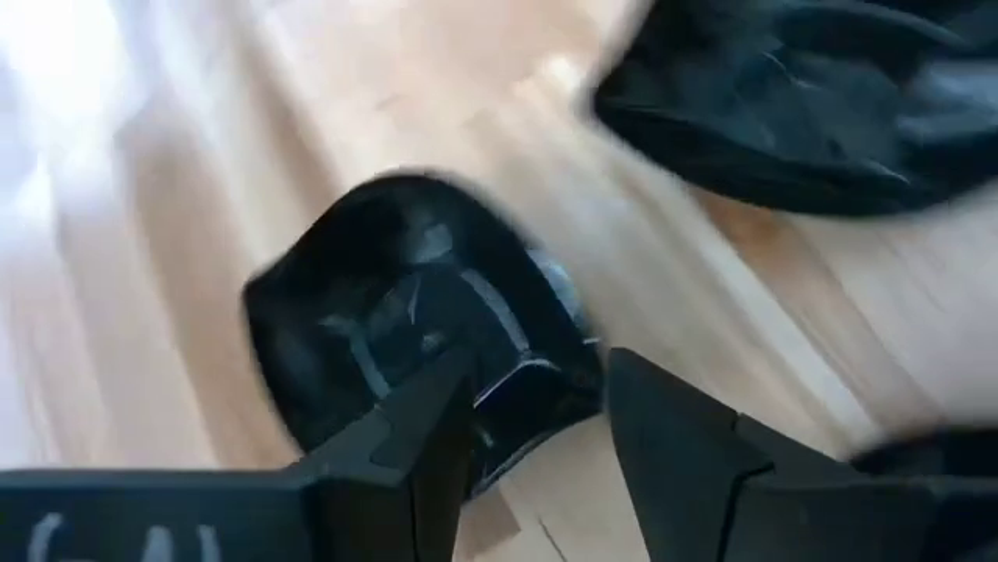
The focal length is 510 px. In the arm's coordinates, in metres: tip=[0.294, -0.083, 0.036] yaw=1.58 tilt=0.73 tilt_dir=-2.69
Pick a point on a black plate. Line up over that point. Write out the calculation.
Black plate: pixel (415, 337)
Where the gripper would land: (558, 378)
Gap right in the image: about -0.038 m
Gap up in the image: about 0.012 m
Image right, in the arm's axes = (cos(yaw), sin(yaw)) = (cos(1.58), sin(1.58)) = (-0.009, 1.000)
Image up, in the arm's axes = (-sin(yaw), cos(yaw)) = (-1.000, -0.009)
Move = gap right * image right + gap up * image up = -0.038 * (-0.009, 1.000) + 0.012 * (-1.000, -0.009) = (-0.012, -0.038) m
New position = tip + move = (0.294, -0.083) + (-0.012, -0.038) = (0.282, -0.121) m
Distance to move = sqrt((-0.012)^2 + (-0.038)^2) = 0.040 m
Lined up before the move (within 0.02 m)? 0.040 >= 0.02, so no
